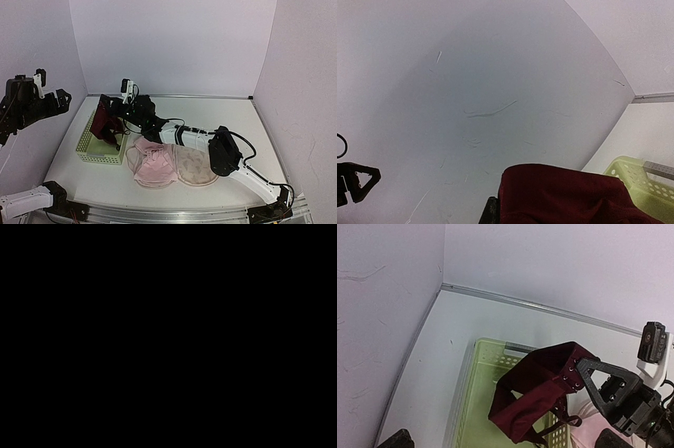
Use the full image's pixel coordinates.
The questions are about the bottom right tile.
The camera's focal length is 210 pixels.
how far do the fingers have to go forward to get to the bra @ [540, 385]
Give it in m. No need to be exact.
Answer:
About 0.16 m, forward only.
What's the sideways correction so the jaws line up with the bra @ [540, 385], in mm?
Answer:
About 46 mm to the right, I think.
